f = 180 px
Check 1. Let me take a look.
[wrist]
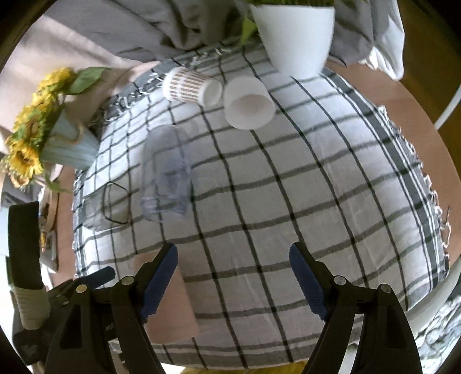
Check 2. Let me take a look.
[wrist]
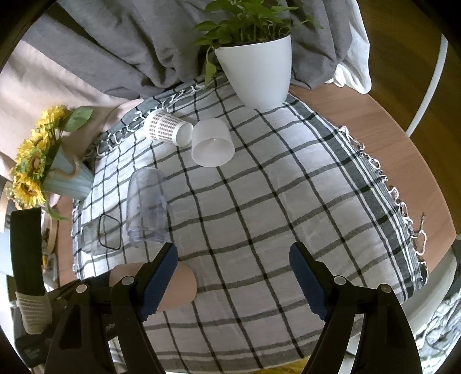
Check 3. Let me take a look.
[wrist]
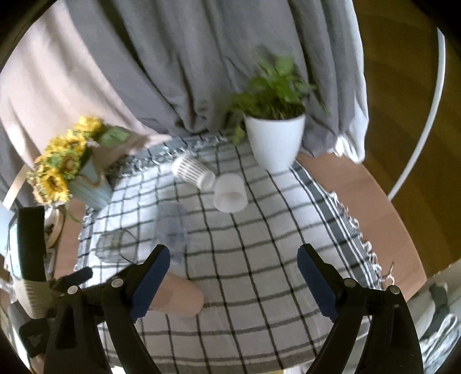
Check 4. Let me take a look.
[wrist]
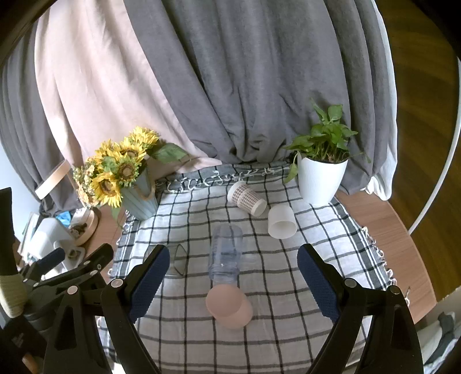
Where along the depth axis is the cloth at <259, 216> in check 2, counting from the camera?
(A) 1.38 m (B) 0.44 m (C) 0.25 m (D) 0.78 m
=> (C)
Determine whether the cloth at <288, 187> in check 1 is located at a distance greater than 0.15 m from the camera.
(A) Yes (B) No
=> (A)
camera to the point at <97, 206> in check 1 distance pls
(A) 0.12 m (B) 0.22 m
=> (B)
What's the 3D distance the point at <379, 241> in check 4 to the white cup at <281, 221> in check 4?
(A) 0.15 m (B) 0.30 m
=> (B)
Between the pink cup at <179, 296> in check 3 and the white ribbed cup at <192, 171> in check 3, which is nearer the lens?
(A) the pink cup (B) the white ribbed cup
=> (A)
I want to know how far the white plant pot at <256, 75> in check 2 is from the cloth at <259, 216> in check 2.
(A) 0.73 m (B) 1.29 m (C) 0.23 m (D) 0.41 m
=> (C)
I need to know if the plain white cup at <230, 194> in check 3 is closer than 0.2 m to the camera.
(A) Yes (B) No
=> (B)
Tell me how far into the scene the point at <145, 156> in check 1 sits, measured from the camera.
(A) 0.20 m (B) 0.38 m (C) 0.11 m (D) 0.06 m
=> (A)
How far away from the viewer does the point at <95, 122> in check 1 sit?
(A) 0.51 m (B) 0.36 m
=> (B)
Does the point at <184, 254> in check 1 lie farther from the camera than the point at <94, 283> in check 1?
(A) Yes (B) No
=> (A)
